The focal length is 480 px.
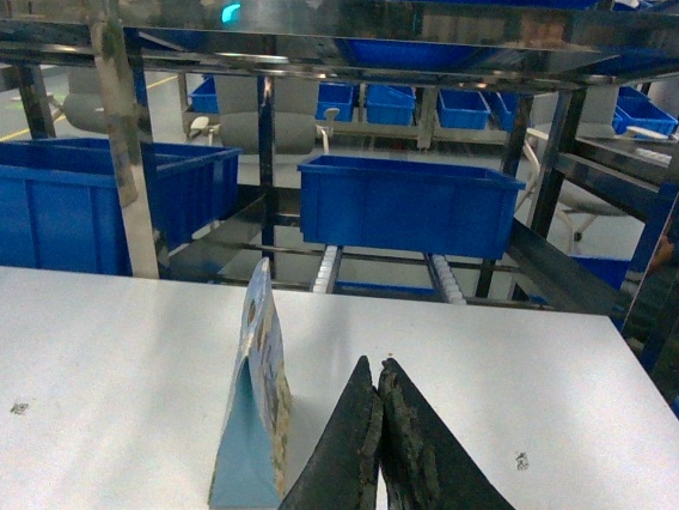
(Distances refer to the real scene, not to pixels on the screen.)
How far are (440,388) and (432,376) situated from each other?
1.9 centimetres

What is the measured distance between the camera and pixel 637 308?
0.617 m

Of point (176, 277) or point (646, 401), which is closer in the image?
point (646, 401)

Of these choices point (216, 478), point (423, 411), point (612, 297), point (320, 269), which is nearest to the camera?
point (423, 411)

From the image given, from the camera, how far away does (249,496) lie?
35.0 centimetres

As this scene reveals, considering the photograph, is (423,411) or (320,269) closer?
(423,411)

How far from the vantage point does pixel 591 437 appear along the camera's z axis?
438 mm

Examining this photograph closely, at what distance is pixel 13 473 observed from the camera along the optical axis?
1.243 feet

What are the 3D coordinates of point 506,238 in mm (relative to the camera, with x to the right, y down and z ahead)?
(342, -33, 991)

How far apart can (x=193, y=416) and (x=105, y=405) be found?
0.279ft

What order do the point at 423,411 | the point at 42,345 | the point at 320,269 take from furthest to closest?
the point at 320,269 → the point at 42,345 → the point at 423,411

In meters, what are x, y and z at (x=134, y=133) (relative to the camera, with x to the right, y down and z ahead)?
(-0.236, -0.140, 0.549)

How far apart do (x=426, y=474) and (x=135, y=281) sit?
2.053 feet

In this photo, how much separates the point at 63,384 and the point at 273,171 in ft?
2.893

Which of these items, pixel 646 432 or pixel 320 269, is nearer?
pixel 646 432

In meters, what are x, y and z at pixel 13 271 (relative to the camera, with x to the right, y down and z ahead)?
(-0.441, 0.022, 0.639)

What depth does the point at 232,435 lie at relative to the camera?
31.7cm

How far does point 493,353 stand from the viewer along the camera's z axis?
0.539 m

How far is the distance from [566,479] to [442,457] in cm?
40.1

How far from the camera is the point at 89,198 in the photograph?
675mm

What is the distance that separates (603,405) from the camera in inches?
18.72

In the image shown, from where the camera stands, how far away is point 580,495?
0.386m

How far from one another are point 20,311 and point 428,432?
2.071 ft
